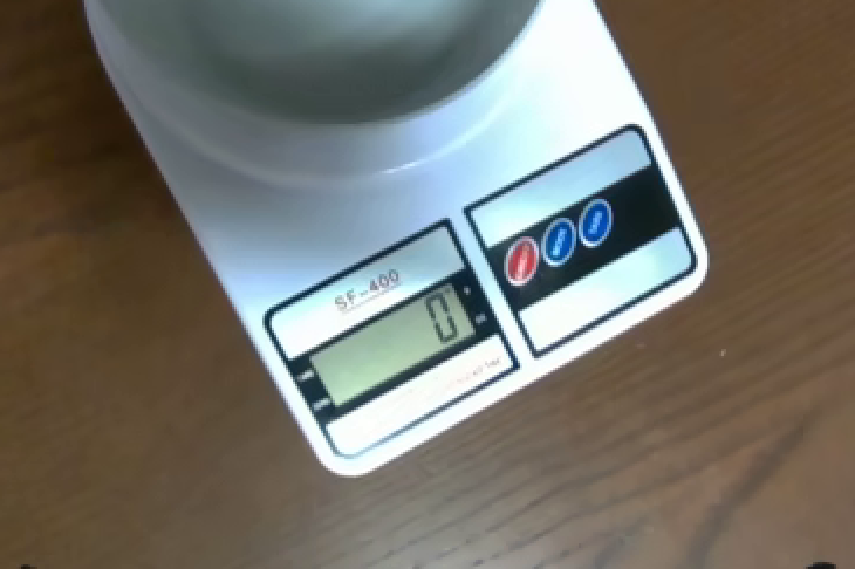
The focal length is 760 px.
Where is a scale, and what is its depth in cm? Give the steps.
Location: (441, 244)
Opposite edges: (198, 239), (604, 26)
Apparent span = √((604 − 198)² + (239 − 26)²) = 458 px
Physical span ≈ 15.0 cm
Depth = focal length × physical span / apparent span = 760 × 15.0 / 458 = 24.9 cm
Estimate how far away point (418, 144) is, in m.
0.21
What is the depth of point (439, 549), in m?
0.27
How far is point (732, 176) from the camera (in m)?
0.28
